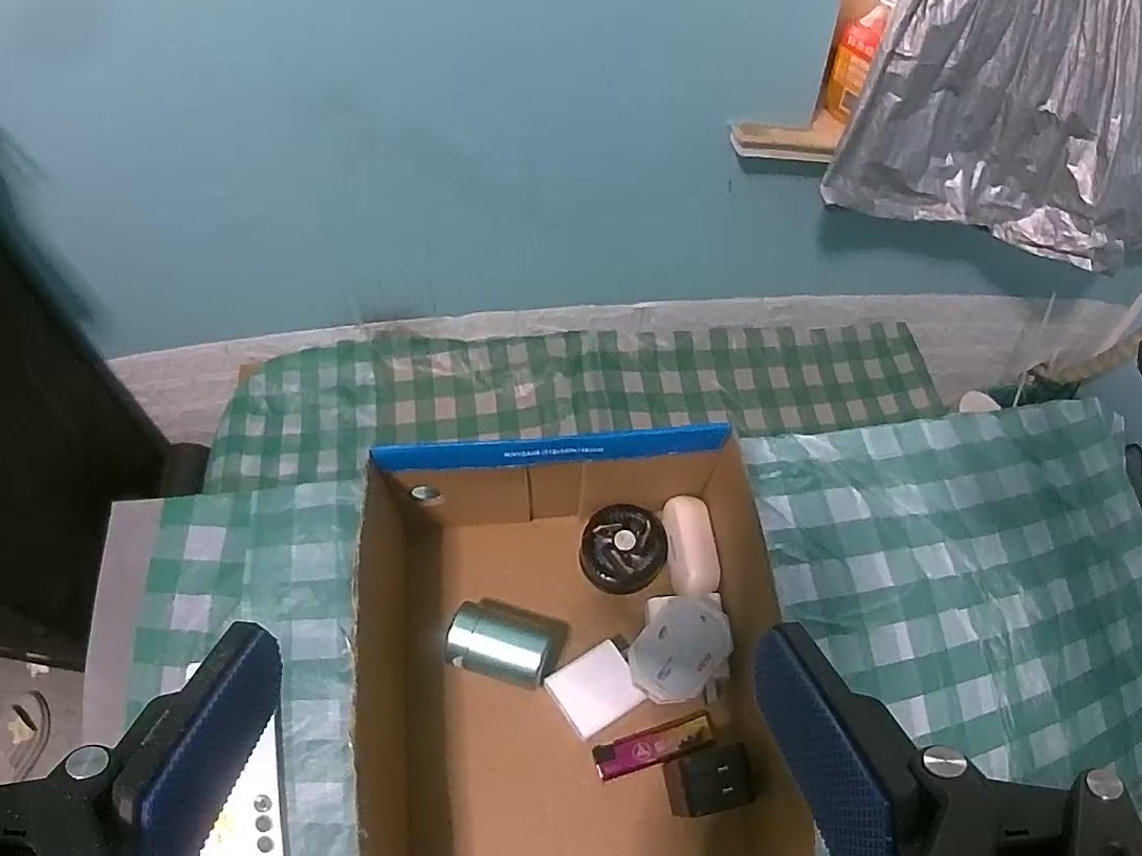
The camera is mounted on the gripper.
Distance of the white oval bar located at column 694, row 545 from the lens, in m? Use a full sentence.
From the viewpoint of this photo, the white oval bar located at column 694, row 545 is 0.422 m away.
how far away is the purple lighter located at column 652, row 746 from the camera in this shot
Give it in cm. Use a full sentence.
The purple lighter located at column 652, row 746 lies at roughly 37.6 cm from the camera.
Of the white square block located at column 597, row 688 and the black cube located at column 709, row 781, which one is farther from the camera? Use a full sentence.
Looking at the black cube located at column 709, row 781 and the white square block located at column 597, row 688, the one further back is the white square block.
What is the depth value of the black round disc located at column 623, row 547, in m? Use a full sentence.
In camera coordinates, the black round disc located at column 623, row 547 has a depth of 0.431 m.
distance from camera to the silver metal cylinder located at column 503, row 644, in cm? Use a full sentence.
The estimated depth of the silver metal cylinder located at column 503, row 644 from the camera is 38.7 cm.
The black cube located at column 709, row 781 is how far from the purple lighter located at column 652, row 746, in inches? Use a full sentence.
The distance separating the purple lighter located at column 652, row 746 and the black cube located at column 709, row 781 is roughly 2.6 in.
